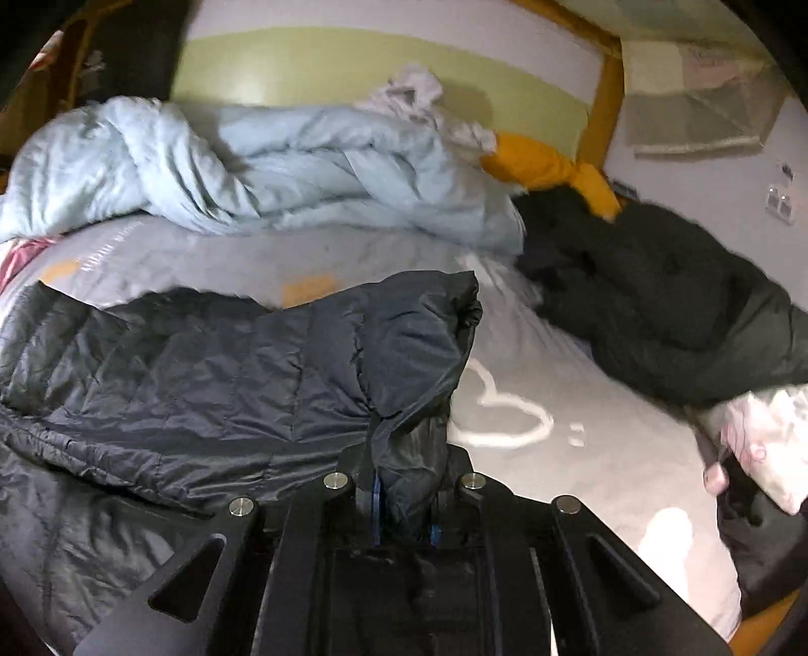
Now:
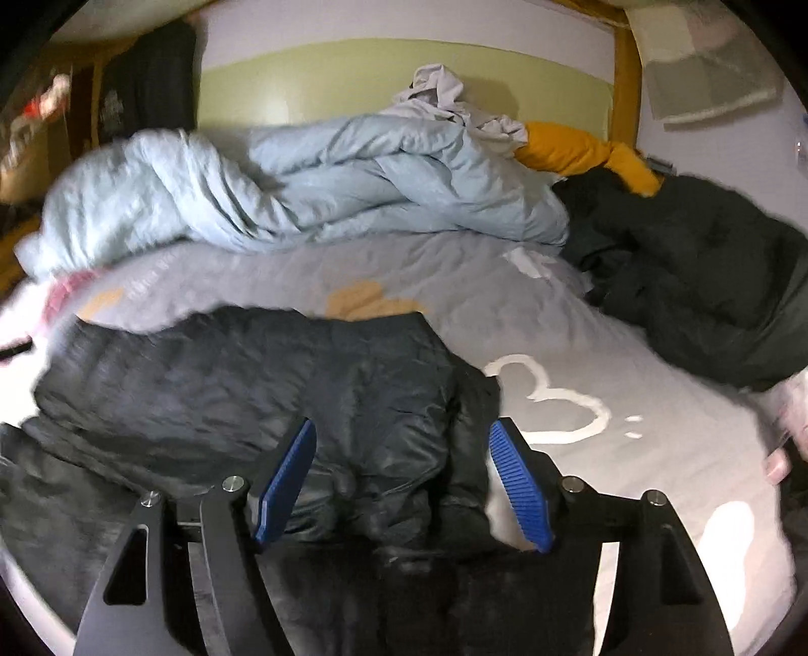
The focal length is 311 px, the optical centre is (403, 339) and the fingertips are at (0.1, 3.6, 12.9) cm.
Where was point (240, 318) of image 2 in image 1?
[198, 302]
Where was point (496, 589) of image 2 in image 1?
[458, 578]
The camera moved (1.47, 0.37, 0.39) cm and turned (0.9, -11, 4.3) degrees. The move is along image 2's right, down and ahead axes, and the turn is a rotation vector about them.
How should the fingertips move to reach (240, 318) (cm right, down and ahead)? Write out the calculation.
In image 1: (198, 302)
Lens distortion: too large to triangulate
Depth by eye ≈ 31.2 cm
Right of the camera ≈ -18.2 cm
Down from the camera ≈ -2.4 cm
Offset = (right, down, depth) - fingertips = (-18.2, -2.4, 31.2) - (0.1, 3.6, 12.9) = (-18.3, -6.0, 18.3) cm
Between the fingers? no
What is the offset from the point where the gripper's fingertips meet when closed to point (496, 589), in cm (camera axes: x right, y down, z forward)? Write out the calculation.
In image 1: (458, 578)
Lens distortion: too large to triangulate
Depth by eye ≈ 10.3 cm
Right of the camera ≈ 4.3 cm
Down from the camera ≈ 11.5 cm
Offset = (right, down, depth) - fingertips = (4.3, 11.5, 10.3) - (0.1, 3.6, 12.9) = (4.2, 7.9, -2.6) cm
Between the fingers? no
